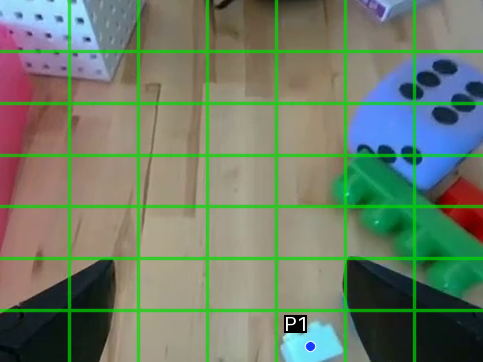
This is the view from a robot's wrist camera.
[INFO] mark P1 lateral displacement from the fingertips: 0.061 metres right
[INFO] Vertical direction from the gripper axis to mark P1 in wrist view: down
